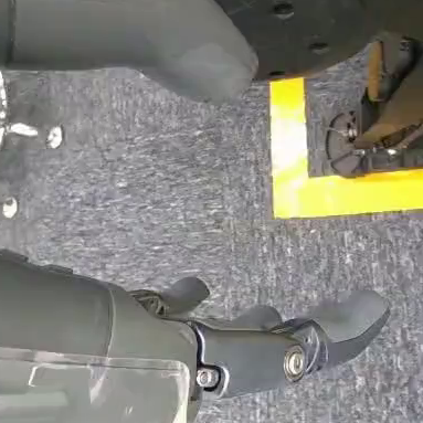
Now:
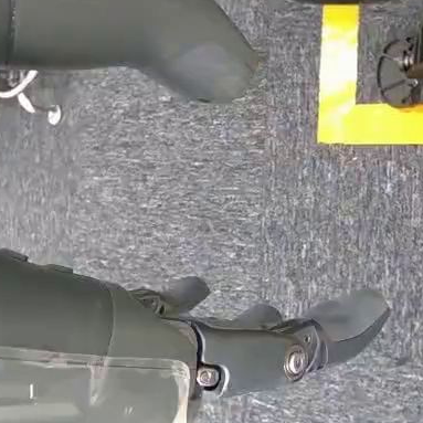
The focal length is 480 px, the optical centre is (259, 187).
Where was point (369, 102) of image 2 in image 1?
[321, 174]
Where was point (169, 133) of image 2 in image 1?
[126, 218]
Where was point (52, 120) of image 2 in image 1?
[7, 214]
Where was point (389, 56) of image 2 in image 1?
[335, 130]
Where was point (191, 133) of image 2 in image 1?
[149, 217]
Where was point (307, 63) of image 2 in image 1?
[259, 141]
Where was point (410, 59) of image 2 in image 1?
[353, 130]
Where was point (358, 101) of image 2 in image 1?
[310, 174]
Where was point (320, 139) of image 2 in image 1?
[277, 214]
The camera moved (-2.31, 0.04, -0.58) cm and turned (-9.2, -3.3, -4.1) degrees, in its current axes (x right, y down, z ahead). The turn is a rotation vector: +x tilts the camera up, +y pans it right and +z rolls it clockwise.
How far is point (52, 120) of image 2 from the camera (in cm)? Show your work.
In image 1: (7, 214)
Lens distortion: small
Without the rotation = (7, 214) rotated by (9.2, 3.3, 4.1) degrees = (41, 120)
Disparity in x = 41 − 52 = -11 px
Pixels from centre = 41 − 259 = -218 px
Depth = (focal length × move right − pixels from centre × move ahead) ÷ disparity = (480 × (-2.31) − (-218) × (-0.58)) ÷ (-11) = (-1108.8 − 126.44) ÷ (-11) = -1235.24 ÷ (-11) = 112.3 cm
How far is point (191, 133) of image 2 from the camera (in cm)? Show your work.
In image 1: (149, 217)
Lens distortion: small
Without the rotation = (149, 217) rotated by (9.2, 3.3, 4.1) degrees = (178, 133)
Disparity in x = 178 − 191 = -13 px
Pixels from centre = 178 − 259 = -81 px
Depth = (focal length × move right − pixels from centre × move ahead) ÷ disparity = (480 × (-2.31) − (-81) × (-0.58)) ÷ (-13) = (-1108.8 − 46.98) ÷ (-13) = -1155.78 ÷ (-13) = 88.9 cm
